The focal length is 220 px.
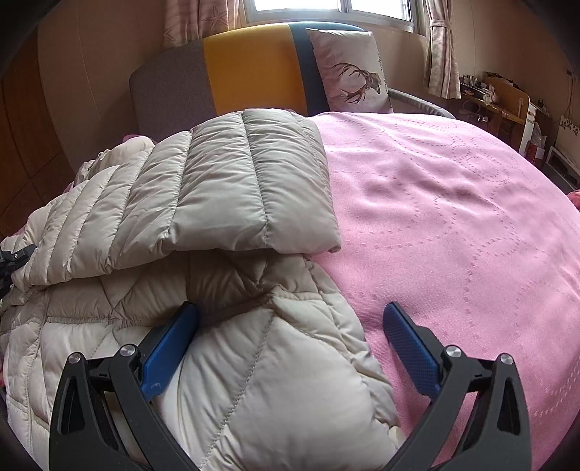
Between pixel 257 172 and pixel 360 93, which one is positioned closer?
pixel 257 172

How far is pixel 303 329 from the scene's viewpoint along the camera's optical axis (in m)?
0.094

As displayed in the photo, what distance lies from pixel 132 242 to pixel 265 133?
4.36 inches

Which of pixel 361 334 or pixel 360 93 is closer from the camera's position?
pixel 361 334

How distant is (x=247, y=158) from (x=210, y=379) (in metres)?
0.121

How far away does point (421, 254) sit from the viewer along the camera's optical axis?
0.143 m

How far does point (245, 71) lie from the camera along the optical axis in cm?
71.2

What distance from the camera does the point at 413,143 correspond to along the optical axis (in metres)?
0.262

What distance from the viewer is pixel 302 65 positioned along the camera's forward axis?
2.388ft

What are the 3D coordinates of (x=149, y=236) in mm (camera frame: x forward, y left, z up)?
(98, 72, 3)

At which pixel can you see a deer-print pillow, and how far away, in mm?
(351, 69), 673 mm

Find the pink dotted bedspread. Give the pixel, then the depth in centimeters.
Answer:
(452, 217), 16.4 centimeters

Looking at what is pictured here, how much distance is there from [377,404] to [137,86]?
121.9cm

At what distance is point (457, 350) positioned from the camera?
0.202ft

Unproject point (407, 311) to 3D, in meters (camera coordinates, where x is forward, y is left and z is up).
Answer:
(0.115, -0.070, -0.041)

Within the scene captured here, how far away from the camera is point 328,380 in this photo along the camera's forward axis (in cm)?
7.6

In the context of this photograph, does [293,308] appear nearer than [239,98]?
Yes

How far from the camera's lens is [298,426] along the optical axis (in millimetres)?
62

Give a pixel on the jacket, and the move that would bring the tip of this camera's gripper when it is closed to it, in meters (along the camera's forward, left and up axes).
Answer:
[224, 267], offset (-0.012, 0.037, 0.023)

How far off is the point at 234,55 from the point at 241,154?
0.928 m
